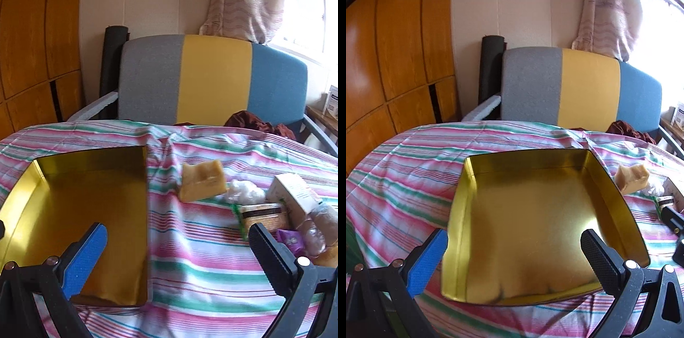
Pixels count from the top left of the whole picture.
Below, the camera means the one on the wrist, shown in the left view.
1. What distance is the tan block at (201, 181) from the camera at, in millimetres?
267 mm
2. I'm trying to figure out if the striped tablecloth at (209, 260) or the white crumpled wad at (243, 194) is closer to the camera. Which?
the striped tablecloth
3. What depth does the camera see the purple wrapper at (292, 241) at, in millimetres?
201 mm
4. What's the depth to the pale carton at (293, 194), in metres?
0.251 m
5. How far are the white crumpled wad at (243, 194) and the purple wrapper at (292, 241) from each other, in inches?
4.4 in
